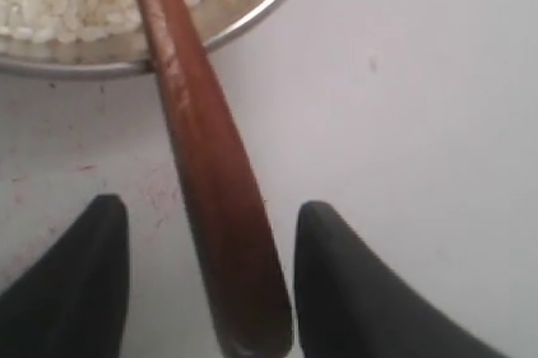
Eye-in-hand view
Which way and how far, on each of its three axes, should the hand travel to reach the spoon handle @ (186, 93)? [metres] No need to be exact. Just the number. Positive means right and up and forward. [-0.01, 0.03, 0.01]
